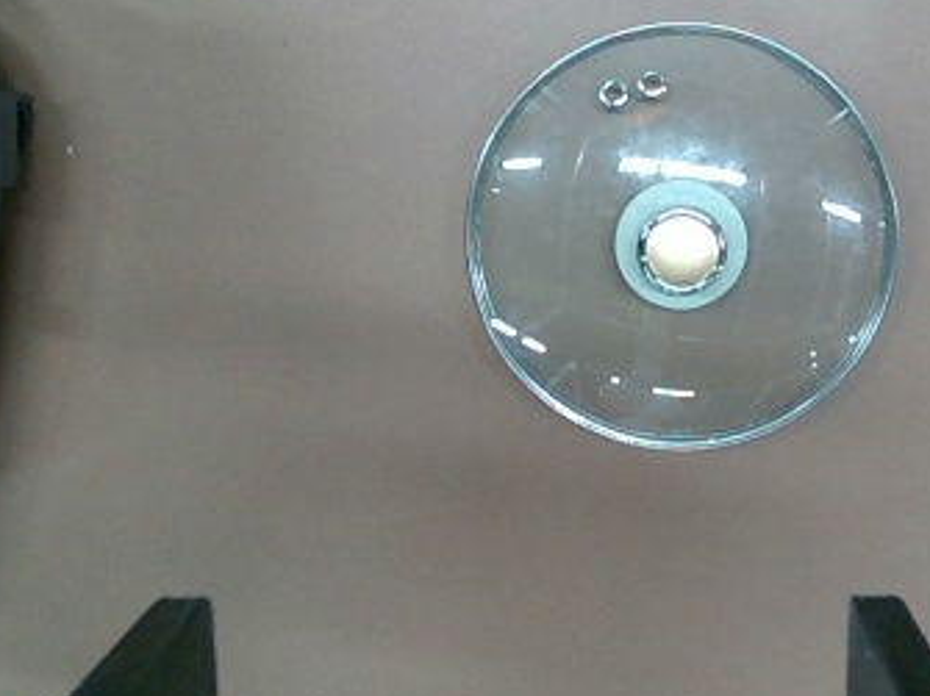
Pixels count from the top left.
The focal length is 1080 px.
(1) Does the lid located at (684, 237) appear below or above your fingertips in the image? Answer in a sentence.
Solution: In the image, the lid located at (684, 237) is above the fingertips.
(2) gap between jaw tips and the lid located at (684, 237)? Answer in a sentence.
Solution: The lid located at (684, 237) sits 42.8 centimeters from the gripper's fingertips.
